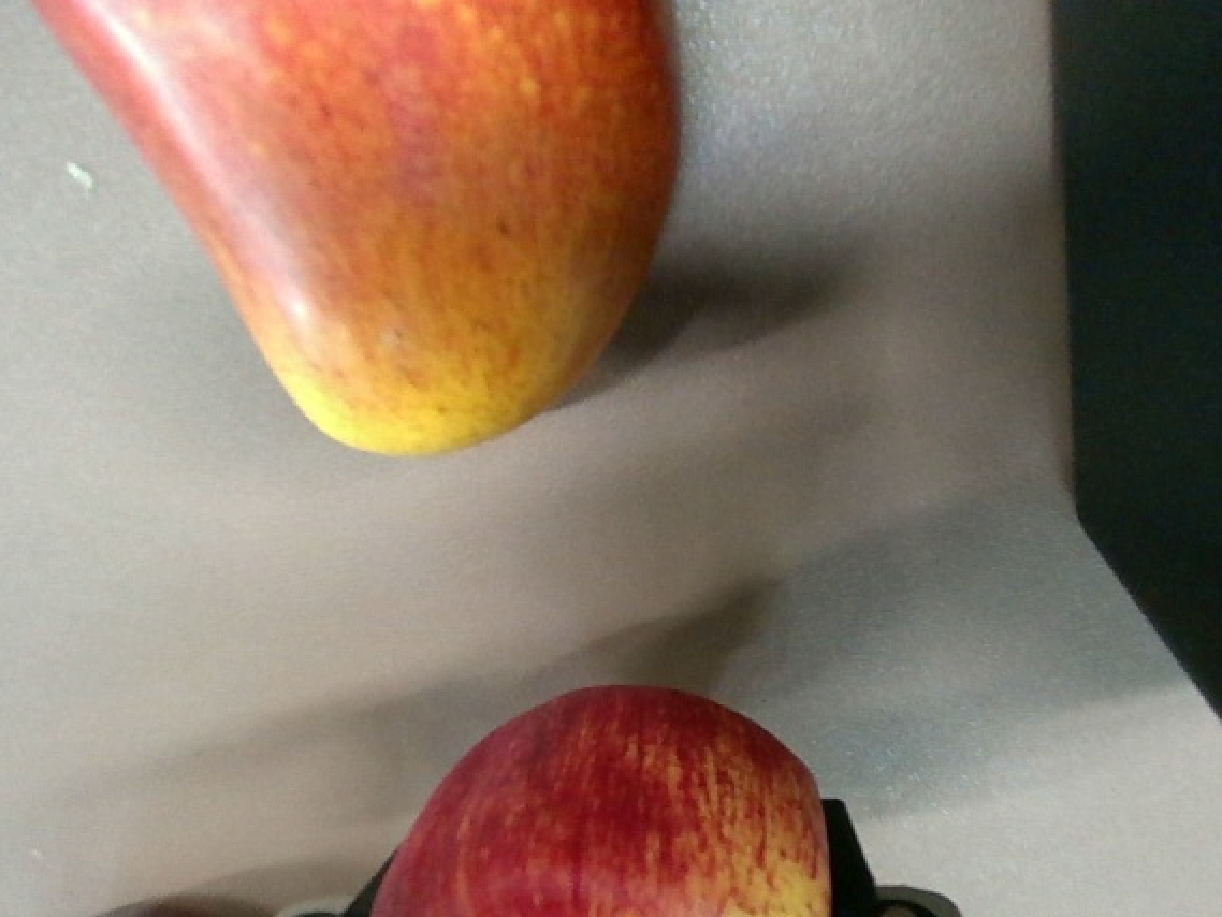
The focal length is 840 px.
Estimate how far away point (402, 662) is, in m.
0.166
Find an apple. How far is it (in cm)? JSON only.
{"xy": [619, 864], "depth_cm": 10.2}
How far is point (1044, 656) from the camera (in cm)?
17.1
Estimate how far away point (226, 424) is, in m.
0.143
